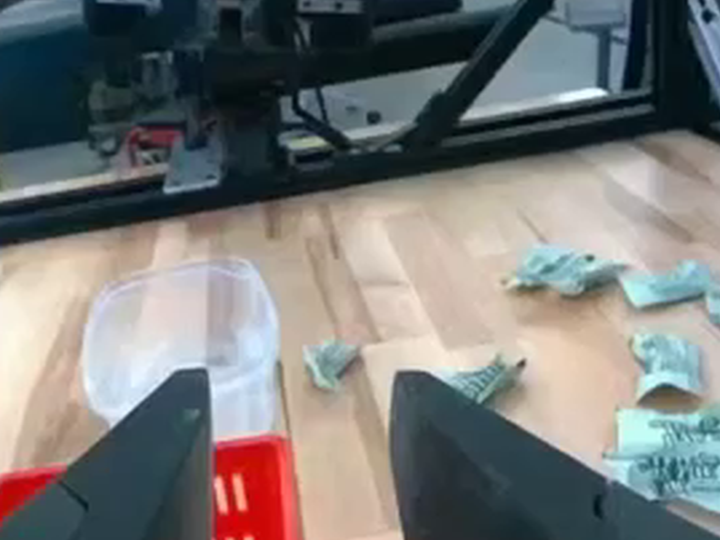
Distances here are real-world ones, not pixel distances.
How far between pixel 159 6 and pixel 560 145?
0.280 meters

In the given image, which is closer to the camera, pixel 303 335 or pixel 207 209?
pixel 303 335

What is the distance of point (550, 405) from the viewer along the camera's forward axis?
0.344m

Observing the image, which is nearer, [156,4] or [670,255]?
[670,255]

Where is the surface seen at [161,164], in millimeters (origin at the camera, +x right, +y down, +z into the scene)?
(-150, -80, 638)

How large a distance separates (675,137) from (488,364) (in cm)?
28.1

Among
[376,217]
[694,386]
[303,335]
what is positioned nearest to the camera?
[694,386]

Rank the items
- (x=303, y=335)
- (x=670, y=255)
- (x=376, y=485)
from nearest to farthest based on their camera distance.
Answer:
(x=376, y=485) → (x=303, y=335) → (x=670, y=255)

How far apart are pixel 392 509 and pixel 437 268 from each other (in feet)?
0.539

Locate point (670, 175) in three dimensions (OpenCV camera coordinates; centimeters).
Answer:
(16.9, -5.3, 51.0)

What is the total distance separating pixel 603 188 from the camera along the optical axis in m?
0.505

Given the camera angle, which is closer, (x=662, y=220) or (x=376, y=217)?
(x=662, y=220)

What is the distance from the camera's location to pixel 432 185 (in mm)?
537

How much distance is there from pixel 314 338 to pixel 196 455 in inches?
12.46

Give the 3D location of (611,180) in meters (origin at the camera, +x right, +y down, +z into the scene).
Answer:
(0.138, -0.051, 0.512)

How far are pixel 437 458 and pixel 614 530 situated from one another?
0.076 ft

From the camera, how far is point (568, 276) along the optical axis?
41.8 centimetres

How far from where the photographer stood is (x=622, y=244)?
44.8 cm

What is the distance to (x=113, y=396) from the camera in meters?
0.375

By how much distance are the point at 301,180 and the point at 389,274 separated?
16.6 centimetres

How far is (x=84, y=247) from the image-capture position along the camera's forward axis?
53.2cm

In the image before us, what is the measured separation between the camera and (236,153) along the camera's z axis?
61.2cm

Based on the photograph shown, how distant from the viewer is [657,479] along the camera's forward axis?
30.8 centimetres
